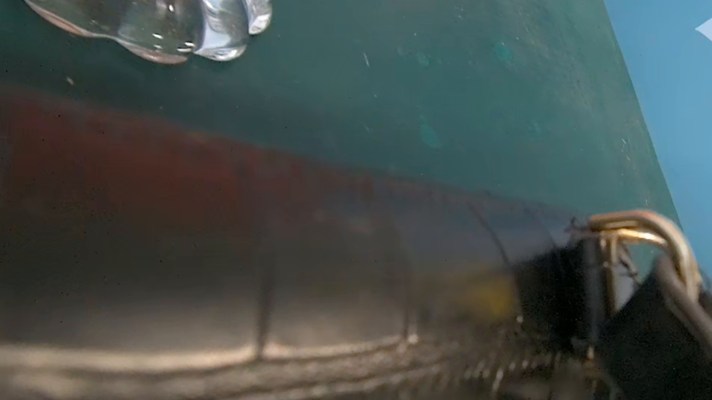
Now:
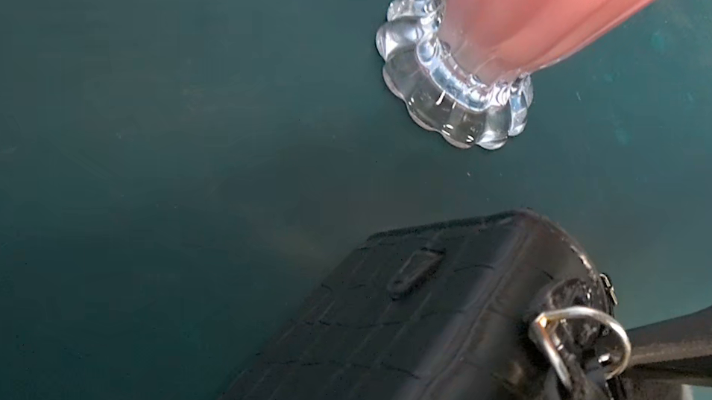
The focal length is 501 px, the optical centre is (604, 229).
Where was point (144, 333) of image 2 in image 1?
out of view
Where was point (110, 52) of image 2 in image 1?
out of view
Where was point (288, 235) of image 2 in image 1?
out of view
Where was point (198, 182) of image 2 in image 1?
out of view
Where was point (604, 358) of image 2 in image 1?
moved
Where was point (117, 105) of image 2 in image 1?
out of view
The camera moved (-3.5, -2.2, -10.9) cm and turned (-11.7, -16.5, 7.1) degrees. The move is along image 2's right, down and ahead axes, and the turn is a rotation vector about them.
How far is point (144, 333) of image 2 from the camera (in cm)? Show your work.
Match in image 1: out of view, so can't triangulate
Depth by eye ≈ 17.7 cm
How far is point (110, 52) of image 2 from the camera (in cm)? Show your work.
Match in image 1: out of view, so can't triangulate
Depth by eye ≈ 19.0 cm
